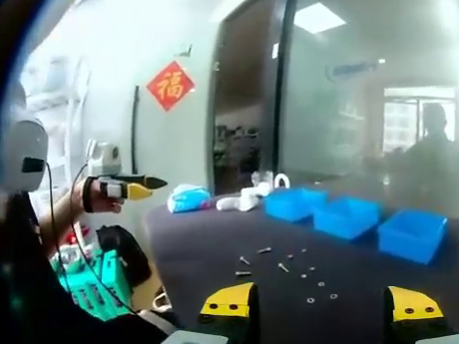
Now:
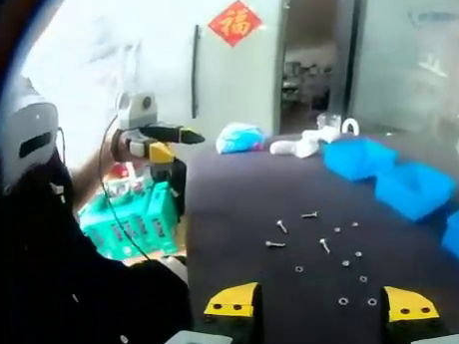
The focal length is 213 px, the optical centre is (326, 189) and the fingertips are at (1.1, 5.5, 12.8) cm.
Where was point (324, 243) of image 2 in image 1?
[282, 266]
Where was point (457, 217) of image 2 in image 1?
[387, 225]
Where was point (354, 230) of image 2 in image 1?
[304, 255]
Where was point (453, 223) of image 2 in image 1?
[384, 230]
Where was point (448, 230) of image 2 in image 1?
[381, 236]
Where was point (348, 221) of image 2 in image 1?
[298, 249]
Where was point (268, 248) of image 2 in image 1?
[238, 277]
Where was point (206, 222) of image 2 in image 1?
[178, 265]
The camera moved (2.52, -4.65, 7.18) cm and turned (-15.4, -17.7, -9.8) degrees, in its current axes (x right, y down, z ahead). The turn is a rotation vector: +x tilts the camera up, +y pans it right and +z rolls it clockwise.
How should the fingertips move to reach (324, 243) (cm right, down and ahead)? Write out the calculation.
Same point in image 1: (282, 266)
Lens distortion: too large to triangulate
Depth ≈ 29.4 cm
Right of the camera = (x − centre x) × depth / focal length = (324 − 326) × 29.4 / 213 = -0.3 cm
Down from the camera = (y − centre y) × depth / focal length = (243 − 189) × 29.4 / 213 = 7.5 cm
Offset = (right, down, depth) − fingertips = (-0.3, 7.5, 29.4) − (1.1, 5.5, 12.8) = (-1.4, 2.0, 16.6) cm
Between the fingers? no
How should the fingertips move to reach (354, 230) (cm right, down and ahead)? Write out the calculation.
Same point in image 1: (304, 255)
Lens distortion: small
Corrected for the turn = (304, 255) rotated by (15.4, 17.7, 9.8) degrees = (364, 197)
Shift in y = 197 − 230 = -33 px
Pixels from centre = 197 − 189 = 8 px
Depth = (focal length × move down − pixels from centre × move ahead) / shift = (213 × (-4.65) − 8 × 7.18) / (-33) = (-990.45 − 57.44) / (-33) = -1047.89 / (-33) = 31.8 cm
Right of the camera ≈ 4.4 cm
Down from the camera ≈ 6.3 cm
Offset = (right, down, depth) − fingertips = (4.4, 6.3, 31.8) − (1.1, 5.5, 12.8) = (3.3, 0.8, 19.0) cm
Between the fingers? no
